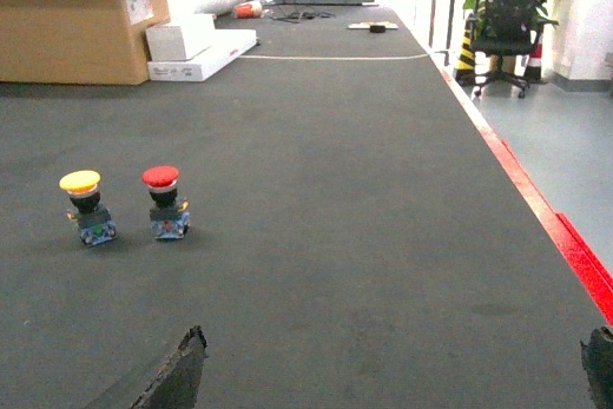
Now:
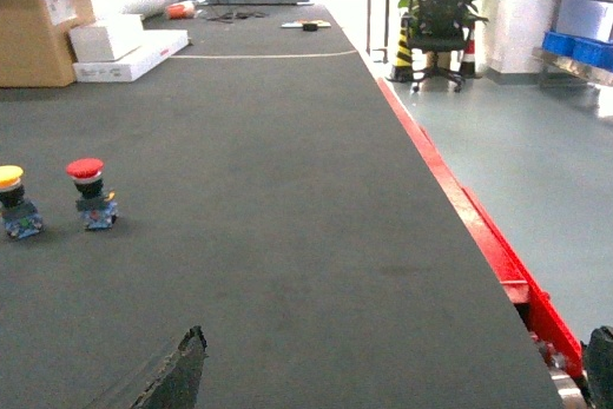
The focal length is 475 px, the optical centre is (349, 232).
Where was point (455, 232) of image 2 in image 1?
[553, 266]
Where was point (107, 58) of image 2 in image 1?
[180, 57]
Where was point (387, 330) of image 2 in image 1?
[485, 383]
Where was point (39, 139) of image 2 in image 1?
[113, 139]
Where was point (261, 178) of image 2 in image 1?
[335, 191]
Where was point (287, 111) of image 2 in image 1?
[358, 117]
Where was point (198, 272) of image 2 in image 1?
[273, 296]
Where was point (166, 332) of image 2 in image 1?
[241, 366]
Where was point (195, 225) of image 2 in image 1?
[268, 241]
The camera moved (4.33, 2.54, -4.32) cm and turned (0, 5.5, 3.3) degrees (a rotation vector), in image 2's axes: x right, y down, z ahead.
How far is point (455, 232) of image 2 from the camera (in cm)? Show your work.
Same point in image 1: (553, 266)
Lens distortion: small
Without the rotation = (553, 266) rotated by (0, -5.5, -3.3) degrees = (503, 255)
Parallax in x = 503 - 455 = 48 px
Pixels from centre = 503 - 349 = 154 px
Depth = (focal length * move right - pixels from centre * move ahead) / parallax = (475 * 4.33 - 154 * (-4.32)) / 48 = (2056.75 - (-665.28)) / 48 = 2722.03 / 48 = 56.7 cm
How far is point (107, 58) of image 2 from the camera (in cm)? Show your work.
Same point in image 1: (180, 57)
Lens distortion: small
Without the rotation = (180, 57) rotated by (0, -5.5, -3.3) degrees = (116, 62)
Parallax in x = 116 - 107 = 9 px, too small to triangulate
Depth by eye: about 116.3 cm
